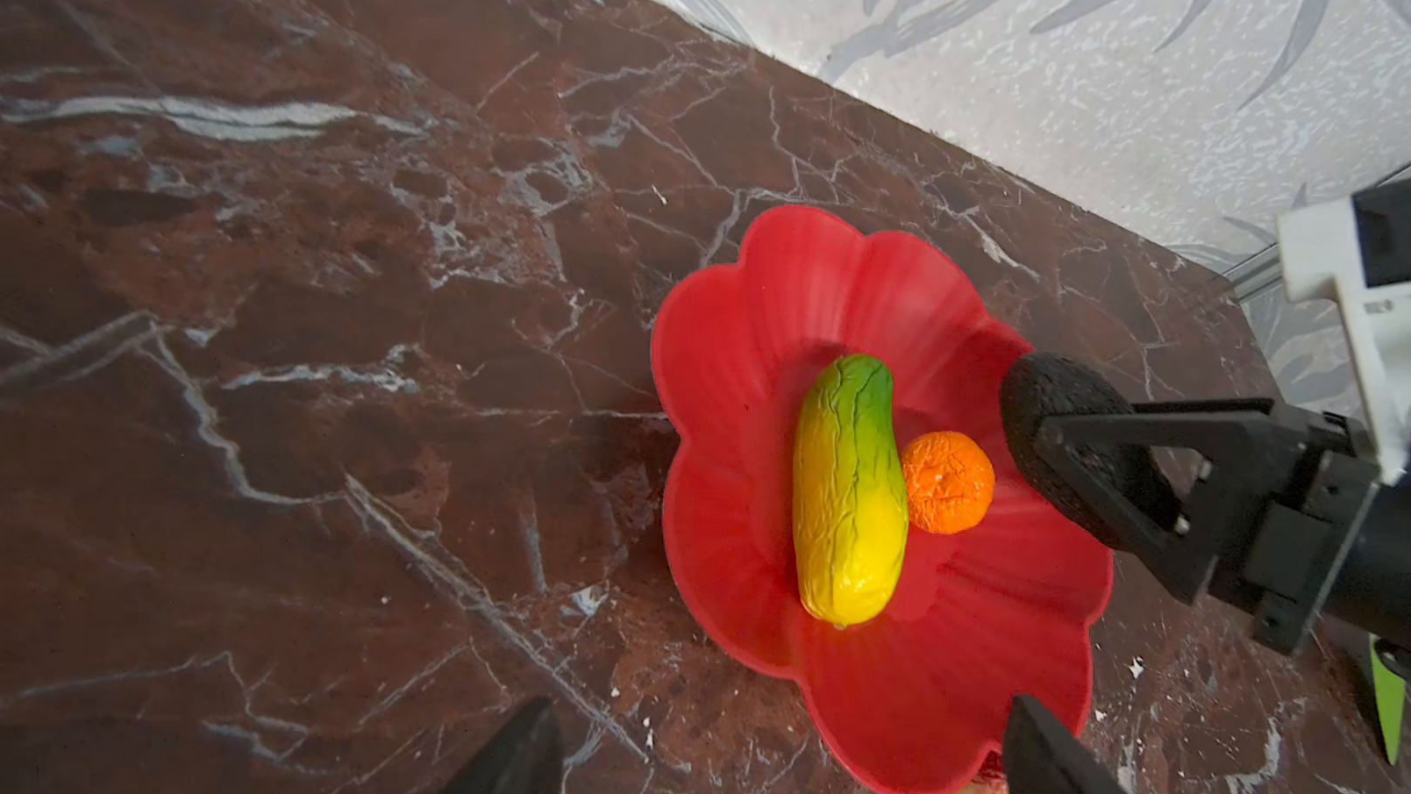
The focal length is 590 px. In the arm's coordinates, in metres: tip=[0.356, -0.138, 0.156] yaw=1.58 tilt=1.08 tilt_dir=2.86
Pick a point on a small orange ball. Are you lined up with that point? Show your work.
Small orange ball: pixel (944, 464)
Going straight down, the gripper lands at: (572, 758)
Offset right in the image ≈ 0.142 m
Offset up in the image ≈ 0.112 m
Image right, in the arm's axes = (cos(yaw), sin(yaw)) = (cos(1.58), sin(1.58)) = (-0.009, 1.000)
Image up, in the arm's axes = (-sin(yaw), cos(yaw)) = (-1.000, -0.009)
Move = offset right × image right + offset up × image up = 0.142 × (-0.009, 1.000) + 0.112 × (-1.000, -0.009) = (-0.113, 0.141) m
Target = tip + move = (0.356, -0.138) + (-0.113, 0.141) = (0.243, 0.003) m
Distance to move = √((-0.113)² + 0.141²) = 0.181 m
Lined up (within 0.02 m)? 0.181 ≥ 0.02, so no
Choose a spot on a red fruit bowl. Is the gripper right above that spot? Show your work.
Red fruit bowl: pixel (909, 683)
Going straight down, the gripper lands at: (572, 758)
Offset right in the image ≈ 0.135 m
Offset up in the image ≈ 0.026 m
Image right, in the arm's axes = (cos(yaw), sin(yaw)) = (cos(1.58), sin(1.58)) = (-0.009, 1.000)
Image up, in the arm's axes = (-sin(yaw), cos(yaw)) = (-1.000, -0.009)
Move = offset right × image right + offset up × image up = 0.135 × (-0.009, 1.000) + 0.026 × (-1.000, -0.009) = (-0.027, 0.135) m
Target = tip + move = (0.356, -0.138) + (-0.027, 0.135) = (0.329, -0.003) m
Distance to move = √((-0.027)² + 0.135²) = 0.138 m
Lined up (within 0.02 m)? 0.138 ≥ 0.02, so no
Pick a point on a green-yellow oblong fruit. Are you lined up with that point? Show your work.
Green-yellow oblong fruit: pixel (851, 489)
Going straight down, the gripper lands at: (572, 758)
Offset right in the image ≈ 0.089 m
Offset up in the image ≈ 0.091 m
Image right, in the arm's axes = (cos(yaw), sin(yaw)) = (cos(1.58), sin(1.58)) = (-0.009, 1.000)
Image up, in the arm's axes = (-sin(yaw), cos(yaw)) = (-1.000, -0.009)
Move = offset right × image right + offset up × image up = 0.089 × (-0.009, 1.000) + 0.091 × (-1.000, -0.009) = (-0.092, 0.088) m
Target = tip + move = (0.356, -0.138) + (-0.092, 0.088) = (0.264, -0.050) m
Distance to move = √((-0.092)² + 0.088²) = 0.127 m
Lined up (within 0.02 m)? 0.127 ≥ 0.02, so no
